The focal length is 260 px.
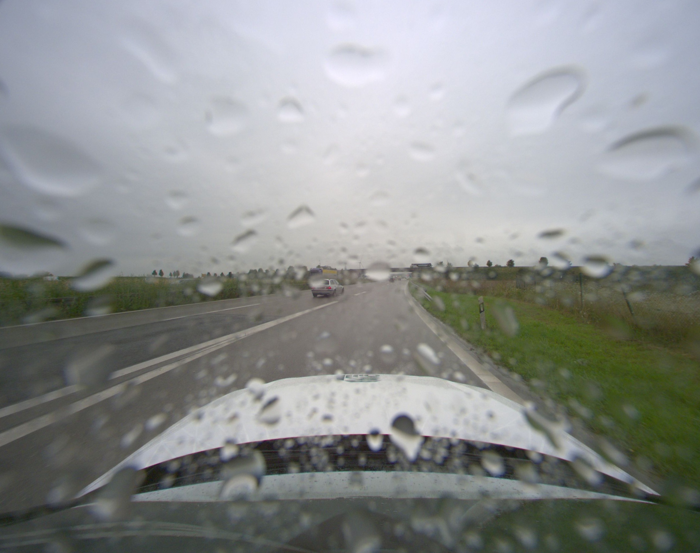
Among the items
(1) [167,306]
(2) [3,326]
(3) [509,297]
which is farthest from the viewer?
(3) [509,297]

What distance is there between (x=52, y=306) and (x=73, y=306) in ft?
2.05

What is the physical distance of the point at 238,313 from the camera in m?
10.8

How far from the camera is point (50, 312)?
30.4 ft

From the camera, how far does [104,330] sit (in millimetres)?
7452

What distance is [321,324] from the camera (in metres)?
8.20

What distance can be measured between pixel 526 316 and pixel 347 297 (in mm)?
11670

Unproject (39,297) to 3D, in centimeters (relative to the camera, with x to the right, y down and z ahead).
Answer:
(-1134, 80, 943)

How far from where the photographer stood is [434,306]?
13.1m

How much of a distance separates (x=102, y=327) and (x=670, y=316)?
15.0 meters

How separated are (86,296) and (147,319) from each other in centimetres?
415

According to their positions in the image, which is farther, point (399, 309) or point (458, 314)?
point (399, 309)

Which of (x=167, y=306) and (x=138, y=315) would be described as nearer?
(x=138, y=315)

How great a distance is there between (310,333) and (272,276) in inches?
952

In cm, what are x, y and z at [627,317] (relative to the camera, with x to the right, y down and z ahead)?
(796, 122, 764)

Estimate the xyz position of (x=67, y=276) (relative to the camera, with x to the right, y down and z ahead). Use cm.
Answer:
(-1218, 6, 1109)

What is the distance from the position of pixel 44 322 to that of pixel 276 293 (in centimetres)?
1596

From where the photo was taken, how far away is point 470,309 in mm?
12344

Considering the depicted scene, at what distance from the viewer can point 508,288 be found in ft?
66.8

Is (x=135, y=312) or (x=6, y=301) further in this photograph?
(x=135, y=312)

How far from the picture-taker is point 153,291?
44.1 feet

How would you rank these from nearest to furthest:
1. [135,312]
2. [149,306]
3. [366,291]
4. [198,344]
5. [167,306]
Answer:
[198,344], [135,312], [149,306], [167,306], [366,291]

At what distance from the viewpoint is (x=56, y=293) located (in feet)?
33.5
